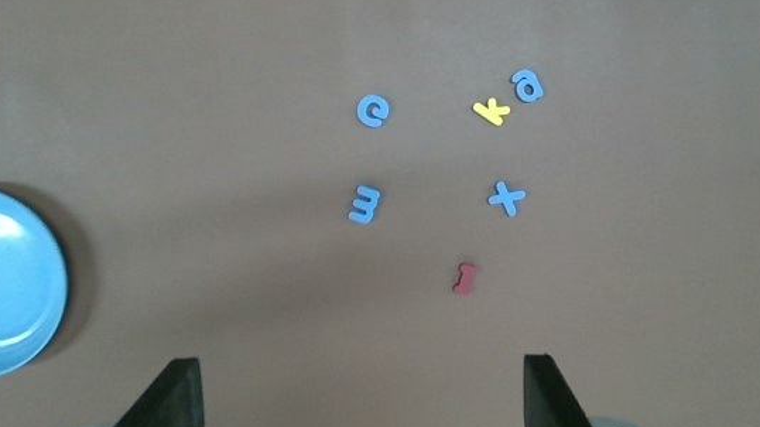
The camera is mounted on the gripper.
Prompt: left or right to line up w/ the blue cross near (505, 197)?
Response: right

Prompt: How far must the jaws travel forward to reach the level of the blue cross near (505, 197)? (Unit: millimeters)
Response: around 397 mm

